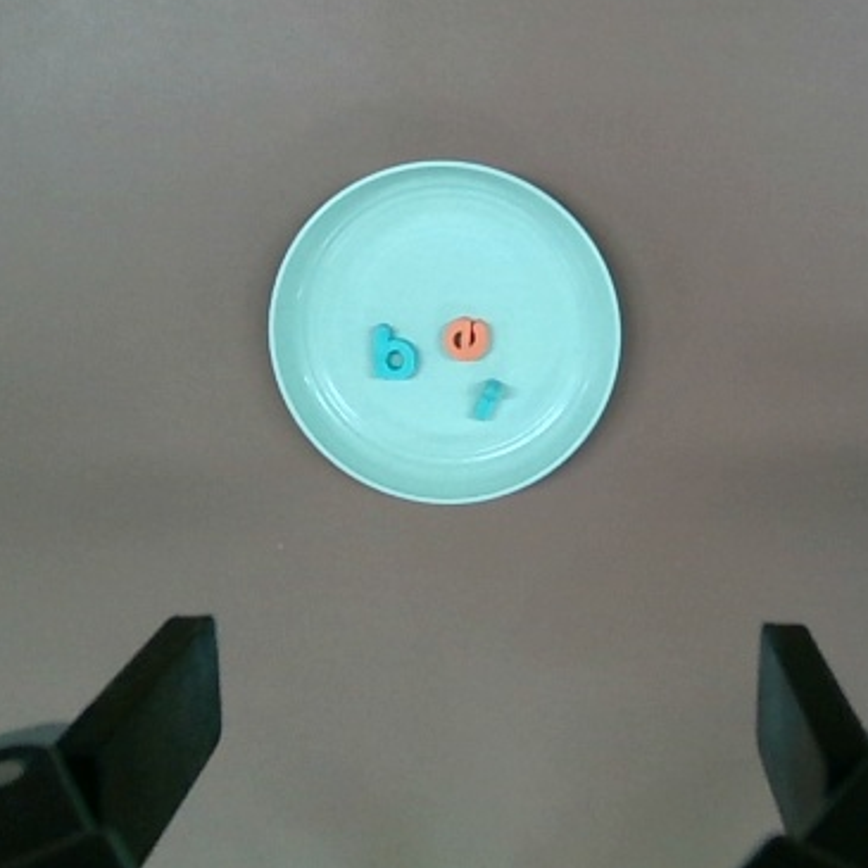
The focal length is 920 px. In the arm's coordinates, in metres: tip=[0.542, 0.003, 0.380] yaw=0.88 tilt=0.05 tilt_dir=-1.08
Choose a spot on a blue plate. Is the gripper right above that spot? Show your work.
Blue plate: pixel (422, 246)
Spot straight below the gripper: (543, 309)
Offset right in the image ~ -0.069 m
Offset up in the image ~ 0.038 m
Image right, in the arm's axes = (cos(yaw), sin(yaw)) = (cos(0.88), sin(0.88)) = (0.637, 0.771)
Image up, in the arm's axes = (-sin(yaw), cos(yaw)) = (-0.771, 0.637)
Move = offset right * image right + offset up * image up = -0.069 * (0.637, 0.771) + 0.038 * (-0.771, 0.637) = (-0.073, -0.029) m
Target = tip + move = (0.542, 0.003) + (-0.073, -0.029) = (0.469, -0.026) m
Distance to move = sqrt((-0.073)**2 + (-0.029)**2) = 0.079 m
Lined up (within 0.02 m)? 0.079 >= 0.02, so no
